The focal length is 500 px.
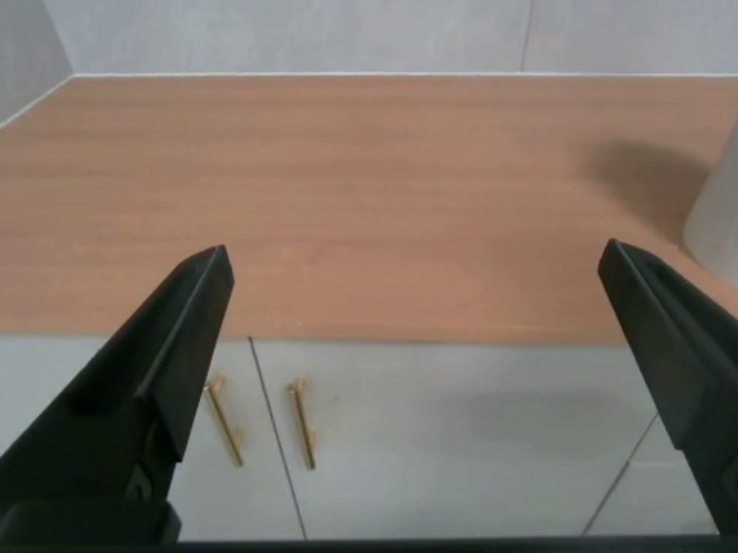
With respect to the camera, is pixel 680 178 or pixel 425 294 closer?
pixel 425 294

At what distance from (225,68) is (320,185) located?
0.43 metres

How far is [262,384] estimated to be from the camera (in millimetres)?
473

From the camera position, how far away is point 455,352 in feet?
1.36

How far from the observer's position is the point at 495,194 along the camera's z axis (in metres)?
0.56

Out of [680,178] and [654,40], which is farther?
[654,40]

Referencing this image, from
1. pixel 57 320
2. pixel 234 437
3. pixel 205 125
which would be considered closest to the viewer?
pixel 57 320

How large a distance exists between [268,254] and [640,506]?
1.950ft

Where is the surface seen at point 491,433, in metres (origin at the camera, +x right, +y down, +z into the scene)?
(0.129, 0.167, 0.526)

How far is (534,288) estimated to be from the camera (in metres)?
0.44

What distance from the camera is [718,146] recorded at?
0.64m

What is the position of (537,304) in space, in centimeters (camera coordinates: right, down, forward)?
(14.3, 2.4, 42.2)

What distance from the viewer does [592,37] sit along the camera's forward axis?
0.81 meters

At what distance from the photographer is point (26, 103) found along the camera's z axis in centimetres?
76.7

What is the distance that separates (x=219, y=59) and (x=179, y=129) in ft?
0.76

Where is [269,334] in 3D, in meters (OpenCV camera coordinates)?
(-0.080, 0.046, 0.408)

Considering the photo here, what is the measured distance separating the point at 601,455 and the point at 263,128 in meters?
0.59

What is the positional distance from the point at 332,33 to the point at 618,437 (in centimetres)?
72.0

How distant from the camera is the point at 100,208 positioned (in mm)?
549

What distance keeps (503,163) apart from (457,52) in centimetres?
32.6

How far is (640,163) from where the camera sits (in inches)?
23.98

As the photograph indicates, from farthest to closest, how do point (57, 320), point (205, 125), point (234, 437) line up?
point (205, 125) → point (234, 437) → point (57, 320)

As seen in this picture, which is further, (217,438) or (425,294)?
(217,438)
